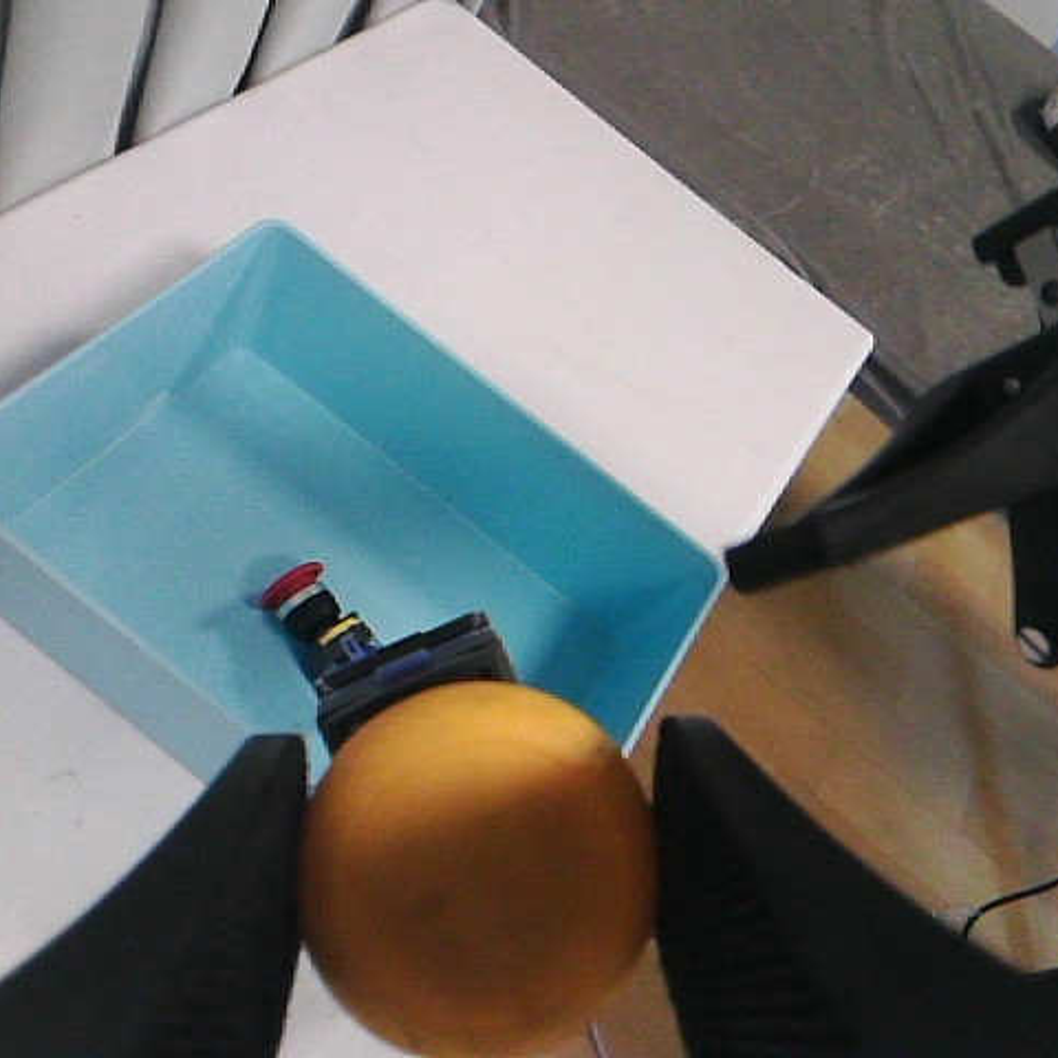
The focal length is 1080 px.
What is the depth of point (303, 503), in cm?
61.2
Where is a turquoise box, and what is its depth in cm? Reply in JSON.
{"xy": [261, 424], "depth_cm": 62.8}
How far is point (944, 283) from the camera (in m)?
1.039
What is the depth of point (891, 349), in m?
0.950
